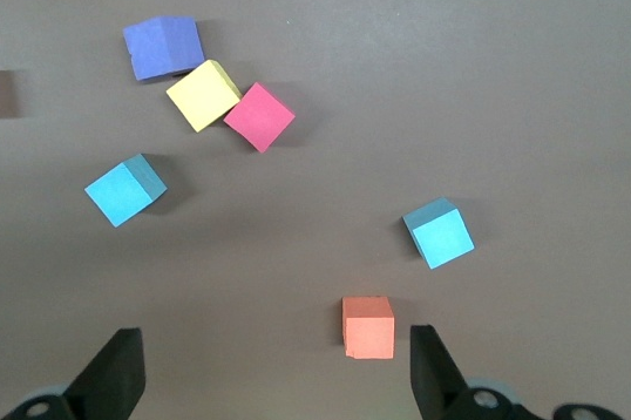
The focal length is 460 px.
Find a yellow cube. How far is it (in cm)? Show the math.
Location: (204, 94)
Endpoints: (182, 112), (228, 77)
Span in the image = √((228 - 182)² + (112 - 77)²) = 58 px
True span ≈ 6.6 cm
Depth = focal length · true span / span in the image = 460 · 6.6 / 58 = 52.3 cm
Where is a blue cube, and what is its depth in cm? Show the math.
Location: (162, 42)
Endpoints: (130, 54), (198, 36)
Span in the image = √((198 - 130)² + (54 - 36)²) = 70 px
True span ≈ 8.0 cm
Depth = focal length · true span / span in the image = 460 · 8.0 / 70 = 52.6 cm
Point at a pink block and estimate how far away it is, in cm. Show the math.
Location: (259, 117)
Endpoints: (240, 101), (278, 134)
Span in the image = √((278 - 240)² + (134 - 101)²) = 50 px
True span ≈ 5.8 cm
Depth = focal length · true span / span in the image = 460 · 5.8 / 50 = 53.4 cm
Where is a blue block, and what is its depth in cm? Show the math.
Location: (129, 188)
Endpoints: (99, 209), (152, 170)
Span in the image = √((152 - 99)² + (209 - 170)²) = 66 px
True span ≈ 7.7 cm
Depth = focal length · true span / span in the image = 460 · 7.7 / 66 = 53.7 cm
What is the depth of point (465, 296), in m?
0.637
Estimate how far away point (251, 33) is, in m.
0.562
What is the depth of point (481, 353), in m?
0.655
